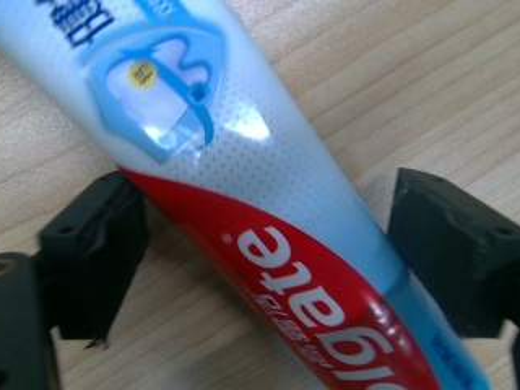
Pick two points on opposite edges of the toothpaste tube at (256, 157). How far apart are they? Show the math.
Actual size: about 3.9 cm
Edge pixels: (182, 231), (301, 114)
Size in pixels = sqrt((301 - 182)^2 + (231 - 114)^2) = 167 px
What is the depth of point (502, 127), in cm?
11.3
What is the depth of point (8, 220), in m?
0.099
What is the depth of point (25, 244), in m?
0.101
